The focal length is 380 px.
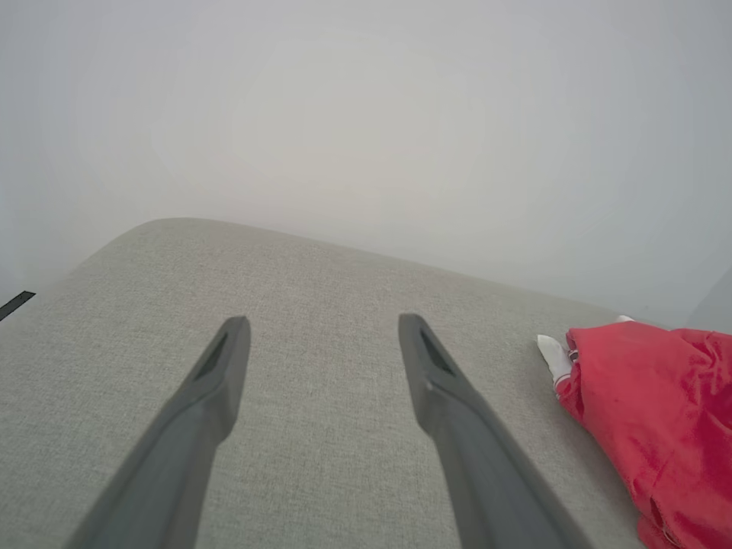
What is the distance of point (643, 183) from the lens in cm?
63.6

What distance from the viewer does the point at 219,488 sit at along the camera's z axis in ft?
0.736

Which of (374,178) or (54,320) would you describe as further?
(374,178)

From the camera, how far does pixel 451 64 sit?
0.519 meters

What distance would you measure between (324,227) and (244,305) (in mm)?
314

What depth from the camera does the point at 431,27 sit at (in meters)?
0.492

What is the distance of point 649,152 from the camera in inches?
23.94

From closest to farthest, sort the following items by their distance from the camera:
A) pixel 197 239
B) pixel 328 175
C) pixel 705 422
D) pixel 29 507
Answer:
pixel 29 507 → pixel 705 422 → pixel 197 239 → pixel 328 175

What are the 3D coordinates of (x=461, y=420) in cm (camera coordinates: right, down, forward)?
(1.8, 2.7, 7.2)

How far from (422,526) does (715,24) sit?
0.730 m

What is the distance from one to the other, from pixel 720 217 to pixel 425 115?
548 millimetres

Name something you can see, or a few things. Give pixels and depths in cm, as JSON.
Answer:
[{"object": "garment", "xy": [698, 428], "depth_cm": 27.4}]

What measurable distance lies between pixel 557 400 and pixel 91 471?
1.111ft

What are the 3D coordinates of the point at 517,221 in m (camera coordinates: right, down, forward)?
(0.257, -0.091, 0.658)

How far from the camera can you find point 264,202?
611mm

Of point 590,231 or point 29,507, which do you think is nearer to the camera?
point 29,507

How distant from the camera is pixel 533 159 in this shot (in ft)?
1.979

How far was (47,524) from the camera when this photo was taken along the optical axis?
175 millimetres
